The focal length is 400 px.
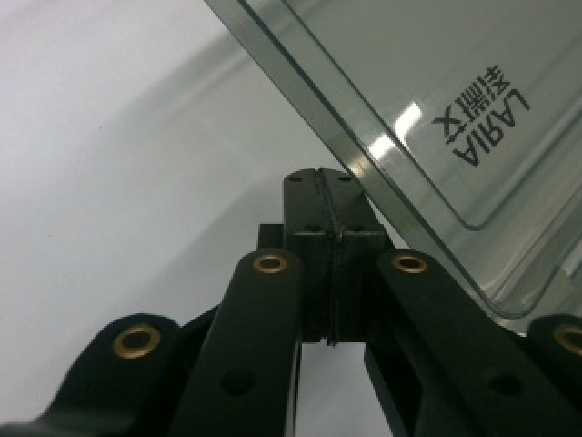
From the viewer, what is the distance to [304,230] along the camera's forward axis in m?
0.08

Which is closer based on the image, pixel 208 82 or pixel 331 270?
pixel 331 270

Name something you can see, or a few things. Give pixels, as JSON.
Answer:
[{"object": "tilted lid", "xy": [470, 101]}]

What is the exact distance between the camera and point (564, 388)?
55mm

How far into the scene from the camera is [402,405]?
7.0cm

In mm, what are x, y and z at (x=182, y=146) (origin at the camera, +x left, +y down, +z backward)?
(45, -30, -162)

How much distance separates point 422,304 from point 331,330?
2.8 cm

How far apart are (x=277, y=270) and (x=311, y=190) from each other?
3.4 cm

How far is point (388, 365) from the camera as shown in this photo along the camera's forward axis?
7.6cm

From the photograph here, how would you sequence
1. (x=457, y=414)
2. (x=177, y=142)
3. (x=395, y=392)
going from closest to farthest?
(x=457, y=414)
(x=395, y=392)
(x=177, y=142)

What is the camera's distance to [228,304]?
0.213 ft

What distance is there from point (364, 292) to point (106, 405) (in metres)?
0.05

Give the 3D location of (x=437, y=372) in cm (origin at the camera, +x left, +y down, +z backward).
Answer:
(-2.0, 2.1, -5.4)

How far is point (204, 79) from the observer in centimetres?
16.7

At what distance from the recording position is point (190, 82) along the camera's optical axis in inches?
6.53

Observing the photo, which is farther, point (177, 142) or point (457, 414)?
point (177, 142)

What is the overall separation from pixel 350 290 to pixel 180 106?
4.61 inches

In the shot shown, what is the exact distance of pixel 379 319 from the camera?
75 millimetres
